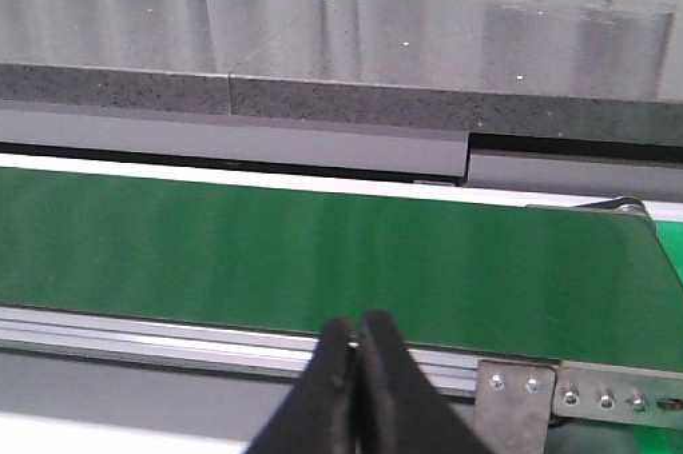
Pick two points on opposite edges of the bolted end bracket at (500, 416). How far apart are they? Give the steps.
Real span ≈ 3.2 cm
Endpoints: (475, 413), (546, 424)
Span in pixels = √((546 − 475)² + (424 − 413)²) = 72 px
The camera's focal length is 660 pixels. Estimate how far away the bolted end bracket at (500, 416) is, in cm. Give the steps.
Distance = focal length × real span ÷ span in pixels = 660 × 3.2 ÷ 72 = 29.3 cm
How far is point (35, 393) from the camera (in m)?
0.370
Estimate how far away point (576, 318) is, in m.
0.322
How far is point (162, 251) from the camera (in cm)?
37.2
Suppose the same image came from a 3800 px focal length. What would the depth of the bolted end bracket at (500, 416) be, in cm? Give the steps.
Distance = focal length × real span ÷ span in pixels = 3800 × 3.2 ÷ 72 = 168.9 cm
